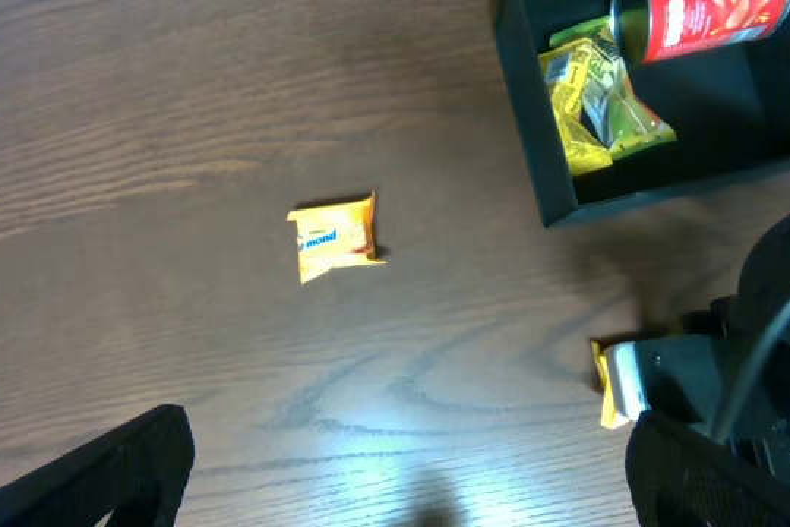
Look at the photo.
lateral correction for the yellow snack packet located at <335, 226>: Left
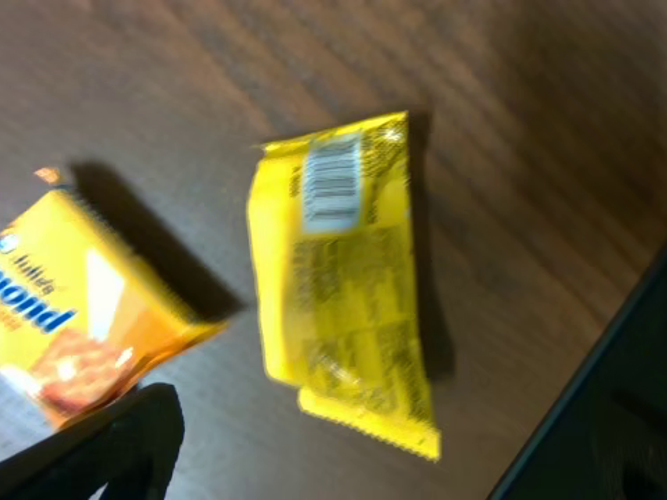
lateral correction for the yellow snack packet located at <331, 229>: Left
